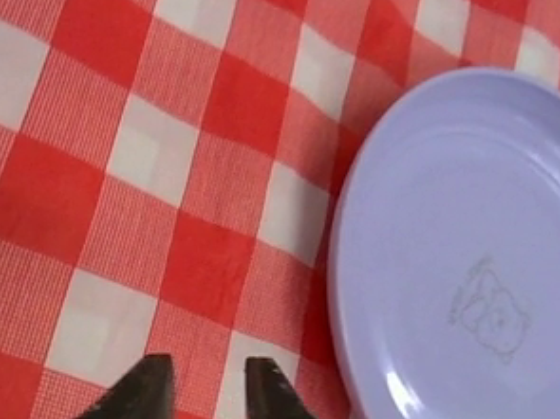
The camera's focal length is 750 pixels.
- Distance of the spot at (382, 241) from the lens in cm? Format: JSON
- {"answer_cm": 29.0}
- Camera-wise, the spot at (183, 323) or the spot at (515, 137), which is closer? Format: JSON
- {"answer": "spot at (183, 323)"}
- How far is the spot at (473, 321) from me, looking through this camera in cm? Format: JSON
- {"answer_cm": 30.7}
